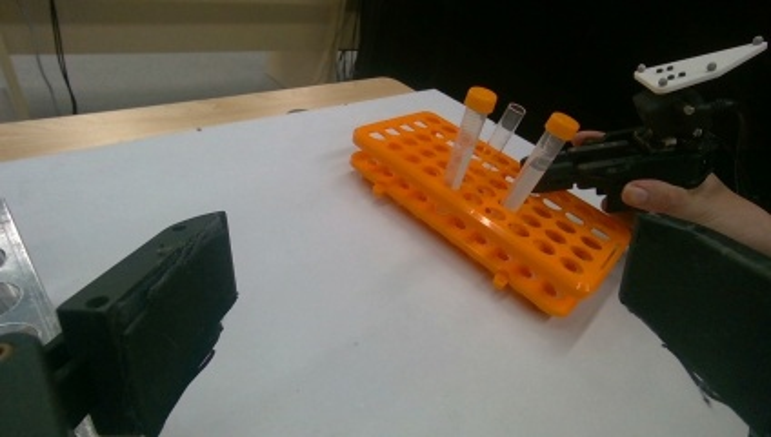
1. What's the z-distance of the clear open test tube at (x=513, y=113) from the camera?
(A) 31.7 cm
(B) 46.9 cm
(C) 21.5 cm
(A) 31.7 cm
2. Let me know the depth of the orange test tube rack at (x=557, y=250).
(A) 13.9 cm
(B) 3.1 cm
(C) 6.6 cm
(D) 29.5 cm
(D) 29.5 cm
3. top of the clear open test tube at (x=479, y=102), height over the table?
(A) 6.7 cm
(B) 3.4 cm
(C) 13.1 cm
(C) 13.1 cm
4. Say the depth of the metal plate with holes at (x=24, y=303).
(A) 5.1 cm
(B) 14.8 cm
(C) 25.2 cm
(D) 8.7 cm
(B) 14.8 cm
